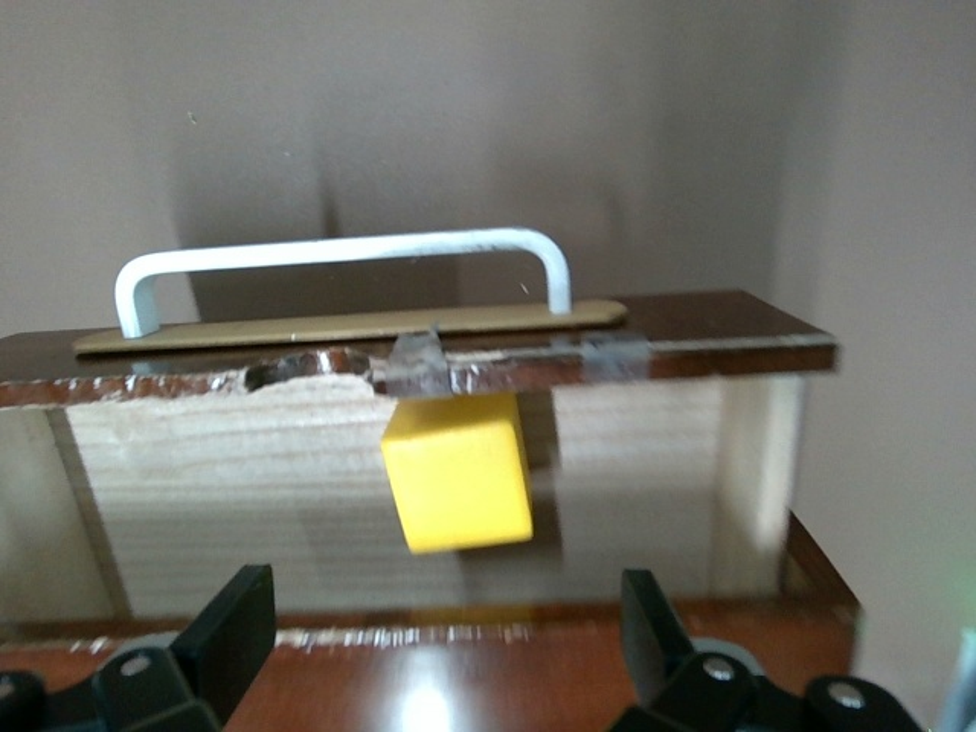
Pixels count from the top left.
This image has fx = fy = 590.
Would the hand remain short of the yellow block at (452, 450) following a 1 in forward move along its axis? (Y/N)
Y.

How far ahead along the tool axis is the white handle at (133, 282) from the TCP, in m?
Roughly 0.063 m.

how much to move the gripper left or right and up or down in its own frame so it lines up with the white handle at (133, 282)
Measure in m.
0.120 m to the left and 0.085 m up.

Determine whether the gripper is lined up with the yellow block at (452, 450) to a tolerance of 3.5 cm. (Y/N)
Y.

